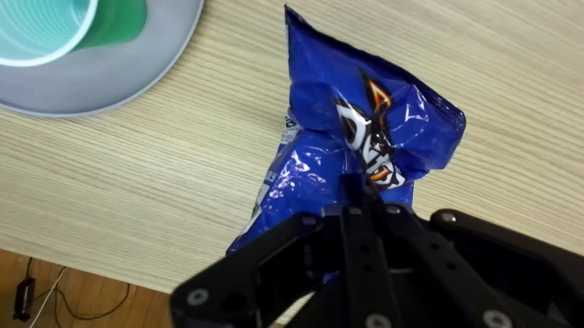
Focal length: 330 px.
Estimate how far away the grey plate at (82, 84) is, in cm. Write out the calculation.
Actual span ≈ 17.8 cm
Edges: (9, 108), (195, 24)
Span in the image = sqrt((195 - 9)^2 + (108 - 24)^2) = 204 px
Distance = focal length * actual span / span in the image = 330 * 17.8 / 204 = 28.8 cm
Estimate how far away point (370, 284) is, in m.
0.082
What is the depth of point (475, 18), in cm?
29.5
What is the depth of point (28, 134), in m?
0.306
